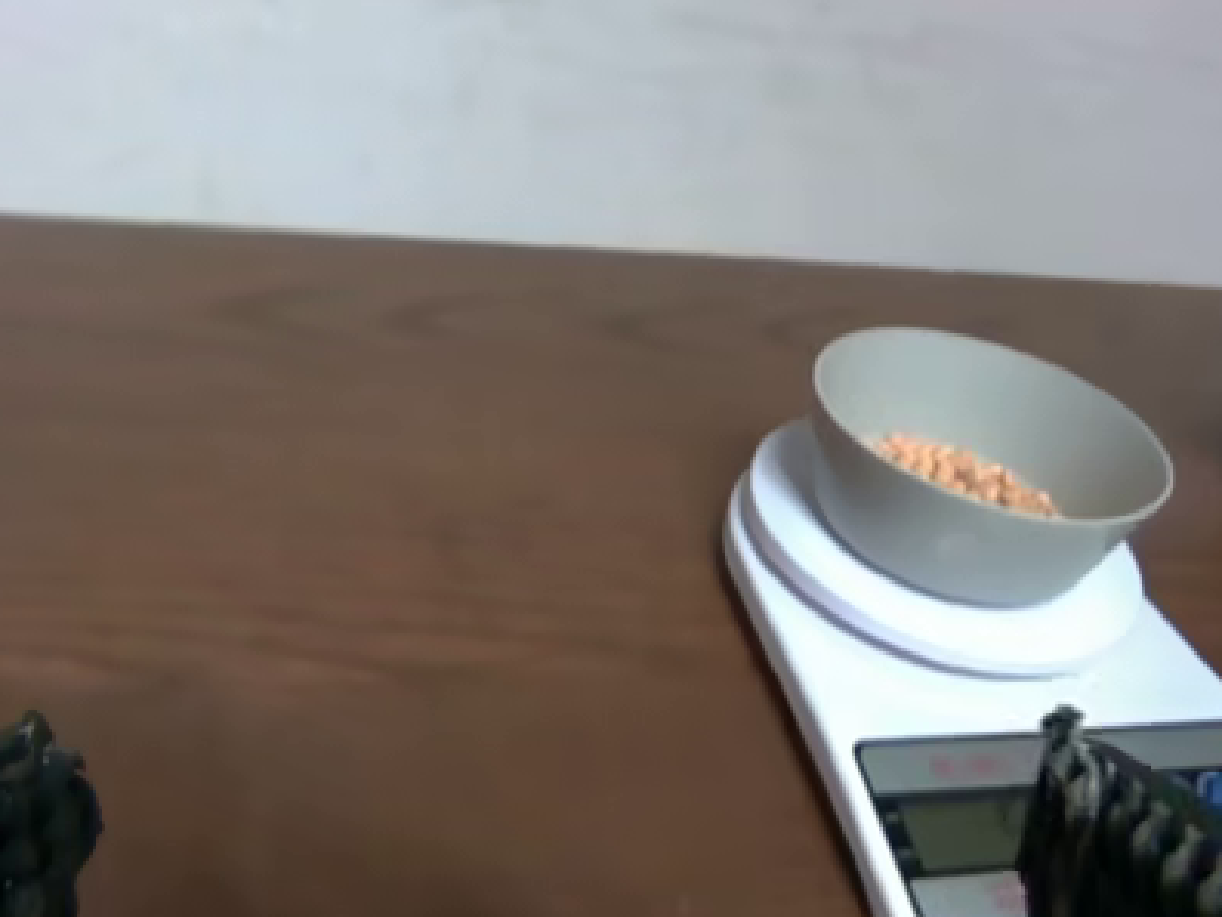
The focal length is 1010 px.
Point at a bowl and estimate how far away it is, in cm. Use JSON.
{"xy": [939, 387], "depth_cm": 38.8}
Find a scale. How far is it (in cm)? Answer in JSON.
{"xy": [924, 680], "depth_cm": 31.2}
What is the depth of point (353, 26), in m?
0.536
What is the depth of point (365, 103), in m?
0.559
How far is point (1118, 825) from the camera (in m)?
0.084
